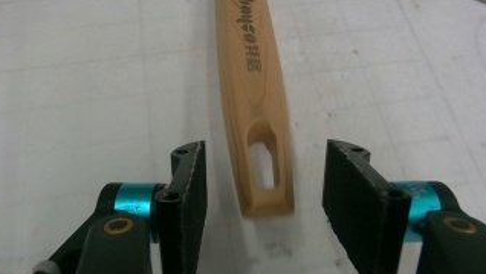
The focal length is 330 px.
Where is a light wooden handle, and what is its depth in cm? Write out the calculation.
Pixel: (252, 98)
Edge pixels: (221, 97), (283, 89)
Span in pixels = √((283 - 221)² + (97 - 89)²) = 63 px
True span ≈ 2.2 cm
Depth = focal length · true span / span in pixels = 330 · 2.2 / 63 = 11.5 cm
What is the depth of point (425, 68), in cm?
14.9
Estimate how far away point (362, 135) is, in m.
0.135
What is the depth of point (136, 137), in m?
0.132
